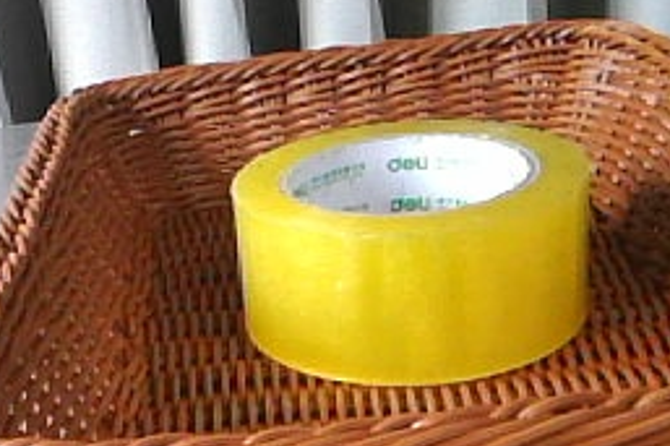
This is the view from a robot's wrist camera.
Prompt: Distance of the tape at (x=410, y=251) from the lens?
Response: 0.365 m

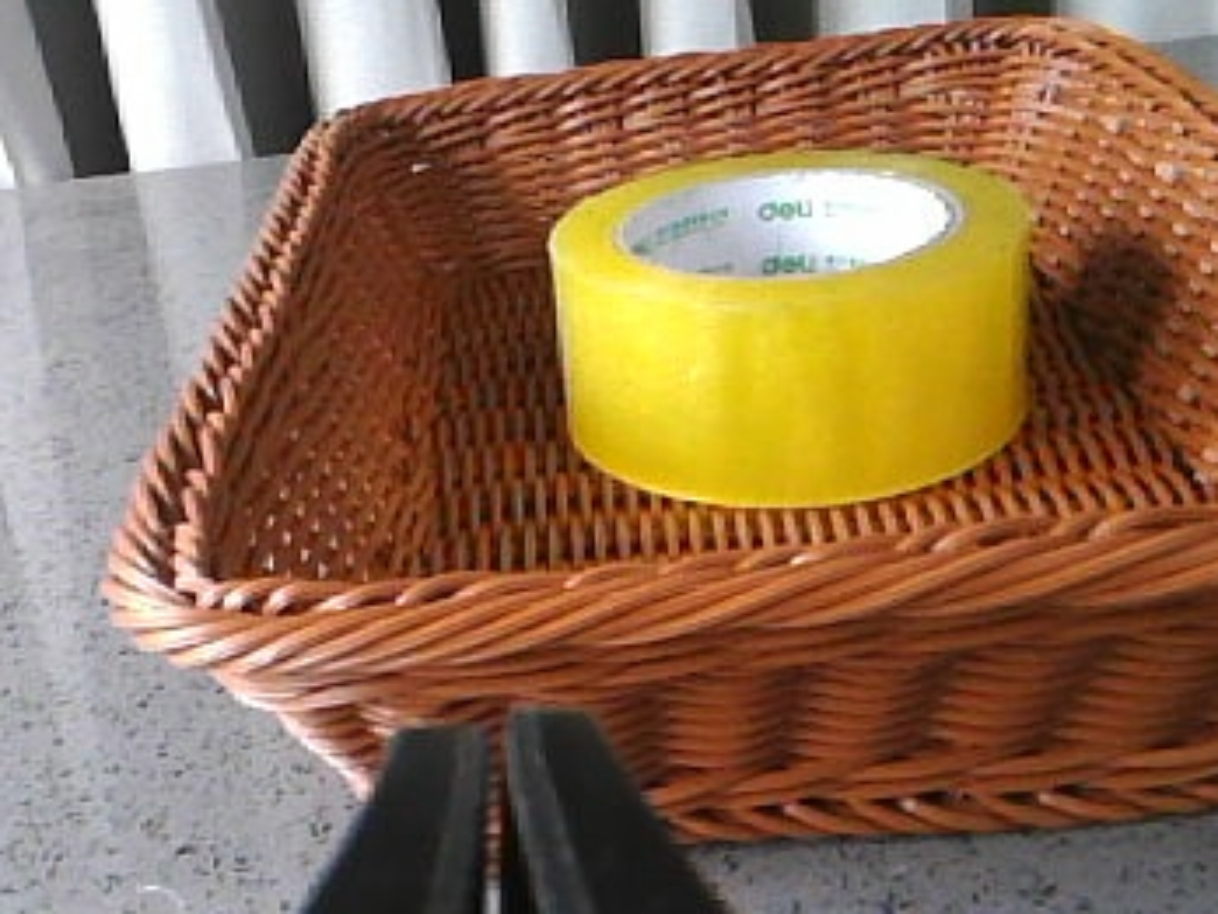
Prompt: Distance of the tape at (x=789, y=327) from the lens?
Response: 0.366 m

